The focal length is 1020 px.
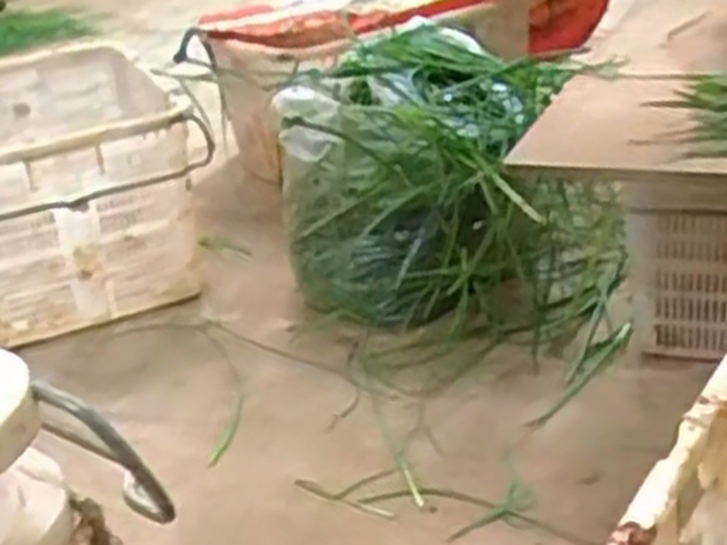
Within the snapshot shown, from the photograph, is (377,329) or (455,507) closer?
(455,507)

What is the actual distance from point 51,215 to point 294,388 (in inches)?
18.84

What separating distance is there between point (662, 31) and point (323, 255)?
2.073 ft

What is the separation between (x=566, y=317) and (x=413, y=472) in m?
0.419

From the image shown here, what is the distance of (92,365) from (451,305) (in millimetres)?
568

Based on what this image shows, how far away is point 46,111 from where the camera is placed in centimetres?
208.9

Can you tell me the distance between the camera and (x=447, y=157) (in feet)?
4.961

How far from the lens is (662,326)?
1.478m

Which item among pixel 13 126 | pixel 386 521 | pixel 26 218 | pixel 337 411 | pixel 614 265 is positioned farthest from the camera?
pixel 13 126

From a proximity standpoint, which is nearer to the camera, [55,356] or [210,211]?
[55,356]

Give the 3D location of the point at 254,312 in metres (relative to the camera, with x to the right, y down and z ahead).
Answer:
(-0.197, 0.072, 1.840)

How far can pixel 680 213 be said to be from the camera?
1351mm

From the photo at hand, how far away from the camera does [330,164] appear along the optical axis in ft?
5.075

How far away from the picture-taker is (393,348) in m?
1.620

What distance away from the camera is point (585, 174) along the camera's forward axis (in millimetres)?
1222

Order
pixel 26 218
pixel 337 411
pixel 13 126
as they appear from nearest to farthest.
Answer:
pixel 337 411
pixel 26 218
pixel 13 126

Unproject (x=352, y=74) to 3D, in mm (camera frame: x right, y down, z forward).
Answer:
(-18, -319, 1640)

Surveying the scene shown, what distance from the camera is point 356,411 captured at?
4.688ft

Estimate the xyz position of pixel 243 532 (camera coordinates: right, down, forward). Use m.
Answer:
(-0.143, 0.309, 1.210)

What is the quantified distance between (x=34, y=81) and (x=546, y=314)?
1144 mm

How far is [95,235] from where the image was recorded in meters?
1.645

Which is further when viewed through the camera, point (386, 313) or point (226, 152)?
point (226, 152)

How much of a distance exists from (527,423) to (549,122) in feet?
1.371
